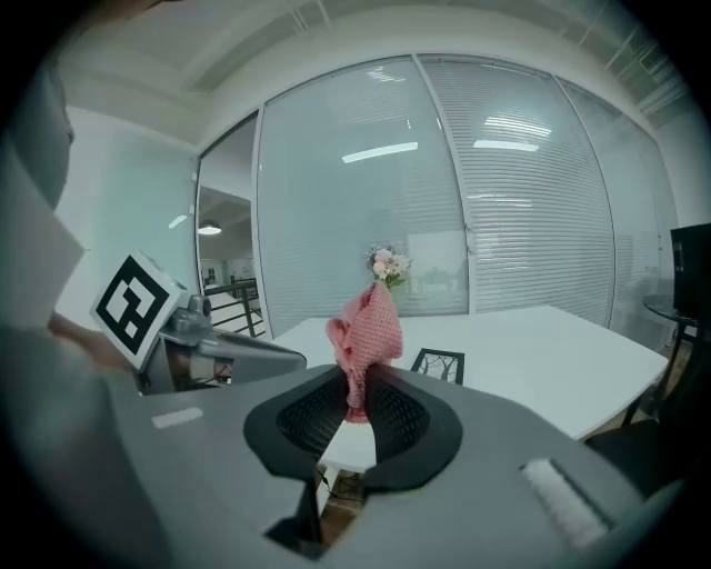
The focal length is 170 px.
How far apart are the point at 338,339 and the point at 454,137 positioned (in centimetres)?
95.1

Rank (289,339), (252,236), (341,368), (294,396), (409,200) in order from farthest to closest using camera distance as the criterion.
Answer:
1. (252,236)
2. (409,200)
3. (289,339)
4. (341,368)
5. (294,396)

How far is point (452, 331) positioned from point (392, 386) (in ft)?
1.764

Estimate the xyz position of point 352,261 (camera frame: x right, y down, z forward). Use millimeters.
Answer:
(-21, -93, 765)

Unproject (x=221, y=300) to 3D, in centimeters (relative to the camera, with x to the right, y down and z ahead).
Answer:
(-168.2, 23.3, 174.3)

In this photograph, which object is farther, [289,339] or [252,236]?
[252,236]

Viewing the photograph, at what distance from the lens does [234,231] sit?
2689 mm

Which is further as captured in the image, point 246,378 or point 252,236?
point 252,236

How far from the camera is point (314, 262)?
0.814m

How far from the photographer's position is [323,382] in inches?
3.01

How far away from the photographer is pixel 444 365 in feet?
1.088

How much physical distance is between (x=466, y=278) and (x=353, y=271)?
49.7 centimetres

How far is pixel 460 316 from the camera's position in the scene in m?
0.630

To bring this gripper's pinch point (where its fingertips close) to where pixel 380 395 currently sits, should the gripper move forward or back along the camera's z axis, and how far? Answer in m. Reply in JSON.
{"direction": "back", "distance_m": 0.023}

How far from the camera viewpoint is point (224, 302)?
5.808 feet

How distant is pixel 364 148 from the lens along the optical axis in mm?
679

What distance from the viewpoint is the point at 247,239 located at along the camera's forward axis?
2.651 m

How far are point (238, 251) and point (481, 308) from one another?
11.502 feet

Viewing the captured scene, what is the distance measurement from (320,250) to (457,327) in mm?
673

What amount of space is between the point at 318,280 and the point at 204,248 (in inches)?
126.04

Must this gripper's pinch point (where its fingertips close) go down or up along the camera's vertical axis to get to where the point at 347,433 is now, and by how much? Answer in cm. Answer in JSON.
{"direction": "down", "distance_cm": 18.4}

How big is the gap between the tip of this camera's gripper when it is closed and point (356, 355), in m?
0.012

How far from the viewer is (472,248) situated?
1.999ft

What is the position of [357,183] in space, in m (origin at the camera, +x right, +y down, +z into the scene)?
(-0.001, -0.455, 0.714)

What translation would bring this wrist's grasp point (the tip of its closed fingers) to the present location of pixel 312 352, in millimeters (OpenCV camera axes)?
(-126, 159, 364)

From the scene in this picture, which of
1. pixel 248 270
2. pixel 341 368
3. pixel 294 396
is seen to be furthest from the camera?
pixel 248 270
